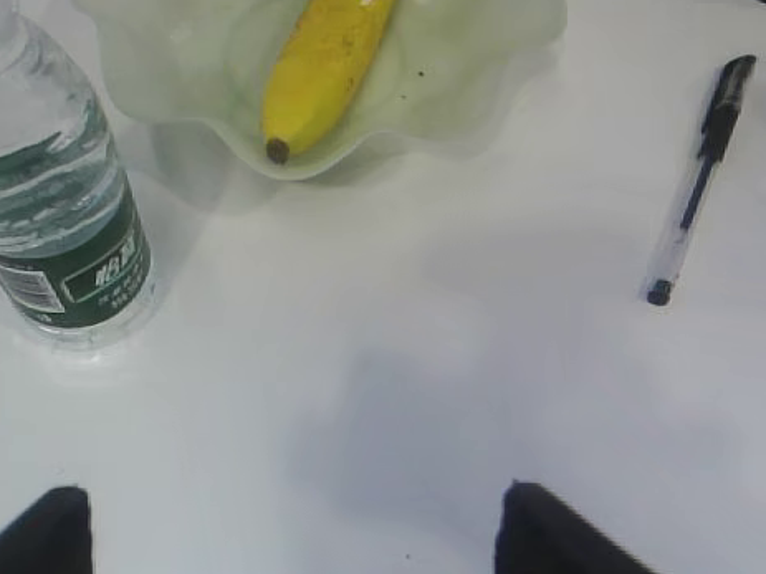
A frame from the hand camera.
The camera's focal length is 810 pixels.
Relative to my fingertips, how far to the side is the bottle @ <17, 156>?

Left 79 millimeters.

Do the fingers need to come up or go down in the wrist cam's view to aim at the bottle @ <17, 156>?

Up.

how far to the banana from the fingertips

293 millimeters.

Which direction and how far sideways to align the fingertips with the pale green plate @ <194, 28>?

Left 47 millimeters.

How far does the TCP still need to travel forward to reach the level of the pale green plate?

343 millimeters.

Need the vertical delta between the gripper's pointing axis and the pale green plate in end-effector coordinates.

Up 66 millimeters.

